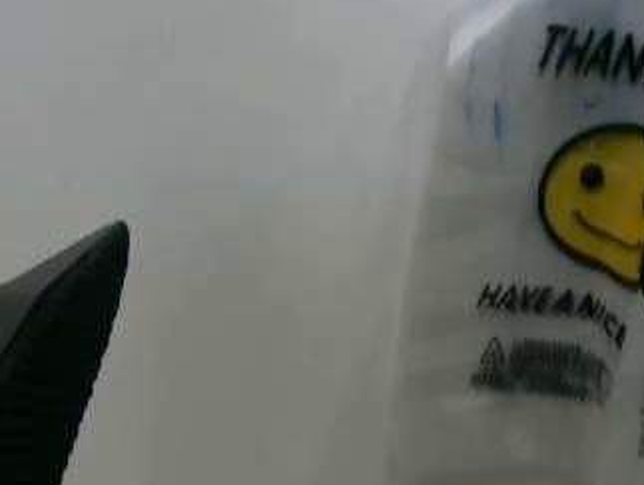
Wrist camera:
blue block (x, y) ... Blue block not found
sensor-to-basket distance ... Not in the image
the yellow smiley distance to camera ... 0.496 meters
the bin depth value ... Bin not found
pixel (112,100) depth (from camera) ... 0.468 meters
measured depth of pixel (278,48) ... 0.465 meters
